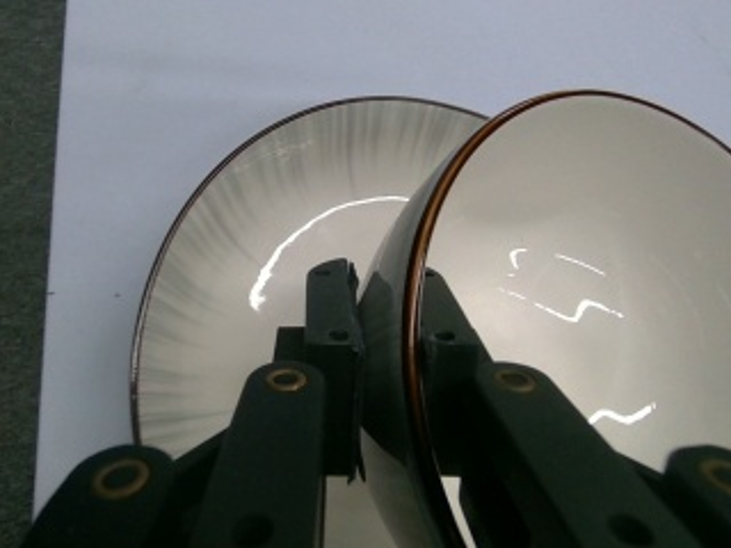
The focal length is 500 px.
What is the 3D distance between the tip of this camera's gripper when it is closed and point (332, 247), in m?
0.059

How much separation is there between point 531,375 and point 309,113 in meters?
0.114

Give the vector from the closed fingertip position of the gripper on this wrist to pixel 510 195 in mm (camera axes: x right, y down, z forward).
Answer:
(33, -25, 0)

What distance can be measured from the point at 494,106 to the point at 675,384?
15.5 centimetres

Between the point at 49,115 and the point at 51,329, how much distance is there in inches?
40.01

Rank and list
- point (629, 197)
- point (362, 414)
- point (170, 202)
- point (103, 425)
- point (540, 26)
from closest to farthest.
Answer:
point (362, 414) < point (629, 197) < point (103, 425) < point (170, 202) < point (540, 26)

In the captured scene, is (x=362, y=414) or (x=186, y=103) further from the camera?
(x=186, y=103)

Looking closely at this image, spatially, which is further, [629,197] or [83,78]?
[83,78]

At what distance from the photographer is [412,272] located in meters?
0.079

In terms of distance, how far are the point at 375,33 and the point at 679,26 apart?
21.4cm

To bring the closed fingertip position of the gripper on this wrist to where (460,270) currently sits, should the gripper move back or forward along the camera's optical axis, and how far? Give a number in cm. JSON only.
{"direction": "forward", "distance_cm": 2.4}

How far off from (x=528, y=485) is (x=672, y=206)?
0.079 meters

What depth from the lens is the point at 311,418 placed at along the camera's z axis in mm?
63

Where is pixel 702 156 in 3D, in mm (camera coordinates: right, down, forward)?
(64, -23, 101)

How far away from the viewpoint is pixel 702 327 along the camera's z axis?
11.5 centimetres

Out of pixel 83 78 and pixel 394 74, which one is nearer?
pixel 83 78

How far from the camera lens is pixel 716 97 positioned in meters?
0.304

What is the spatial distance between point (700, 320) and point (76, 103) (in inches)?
7.60

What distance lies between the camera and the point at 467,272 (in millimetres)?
138

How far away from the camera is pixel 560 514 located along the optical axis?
0.160ft

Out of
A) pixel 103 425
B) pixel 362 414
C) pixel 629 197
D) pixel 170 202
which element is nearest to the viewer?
pixel 362 414

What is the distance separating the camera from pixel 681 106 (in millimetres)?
288

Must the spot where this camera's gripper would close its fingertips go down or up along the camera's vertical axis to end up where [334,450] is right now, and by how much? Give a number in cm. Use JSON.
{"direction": "down", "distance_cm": 1.9}

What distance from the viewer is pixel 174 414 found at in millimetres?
127

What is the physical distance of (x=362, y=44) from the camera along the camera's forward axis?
220mm

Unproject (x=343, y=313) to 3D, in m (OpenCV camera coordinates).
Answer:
(-0.004, 0.007, 0.084)

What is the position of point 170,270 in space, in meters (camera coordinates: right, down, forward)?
(-0.054, -0.001, 0.132)
